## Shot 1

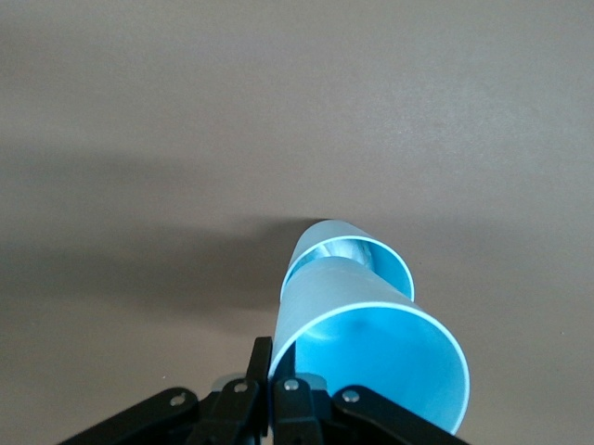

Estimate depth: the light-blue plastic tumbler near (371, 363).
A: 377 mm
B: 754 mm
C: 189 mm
C
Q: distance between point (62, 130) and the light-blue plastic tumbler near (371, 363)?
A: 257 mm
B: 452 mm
A
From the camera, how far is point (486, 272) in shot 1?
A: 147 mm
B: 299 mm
B
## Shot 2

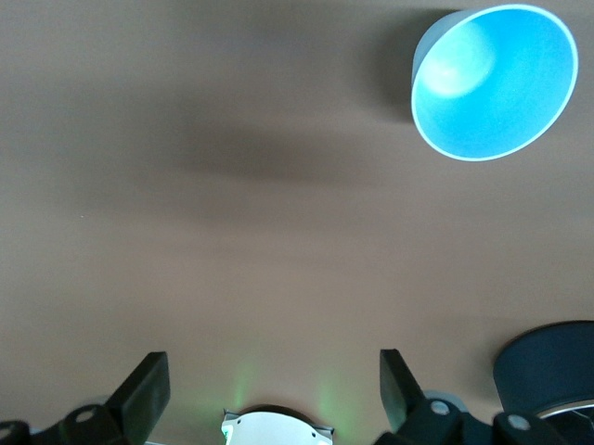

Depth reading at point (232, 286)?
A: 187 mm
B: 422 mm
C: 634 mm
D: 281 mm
B
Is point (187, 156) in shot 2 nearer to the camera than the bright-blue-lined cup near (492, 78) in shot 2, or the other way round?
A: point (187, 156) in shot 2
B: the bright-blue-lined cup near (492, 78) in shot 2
B
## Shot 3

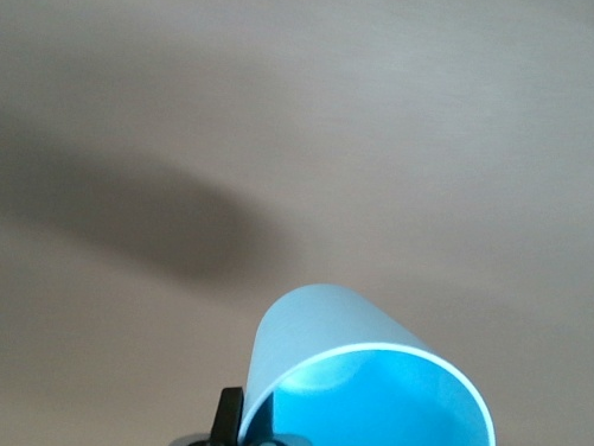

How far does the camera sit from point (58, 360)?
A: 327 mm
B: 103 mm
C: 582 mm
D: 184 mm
A
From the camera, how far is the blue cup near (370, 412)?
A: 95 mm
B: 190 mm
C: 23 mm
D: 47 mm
B
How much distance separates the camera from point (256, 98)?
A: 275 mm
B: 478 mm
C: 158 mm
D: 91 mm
A
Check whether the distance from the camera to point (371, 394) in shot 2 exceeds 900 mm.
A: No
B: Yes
A
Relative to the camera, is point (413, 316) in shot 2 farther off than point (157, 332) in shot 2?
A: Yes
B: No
B
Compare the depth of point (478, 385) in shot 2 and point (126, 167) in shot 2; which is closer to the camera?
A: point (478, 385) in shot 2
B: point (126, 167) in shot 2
B
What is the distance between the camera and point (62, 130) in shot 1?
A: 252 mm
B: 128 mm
A
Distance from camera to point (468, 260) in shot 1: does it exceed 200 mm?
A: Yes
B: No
A
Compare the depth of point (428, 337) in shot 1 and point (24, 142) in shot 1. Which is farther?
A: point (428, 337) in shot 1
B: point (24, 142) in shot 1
B
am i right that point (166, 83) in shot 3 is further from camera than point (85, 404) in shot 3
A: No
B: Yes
A
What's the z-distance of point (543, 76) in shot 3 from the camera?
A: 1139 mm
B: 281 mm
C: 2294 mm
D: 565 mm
B
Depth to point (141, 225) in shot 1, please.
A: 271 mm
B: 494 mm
A
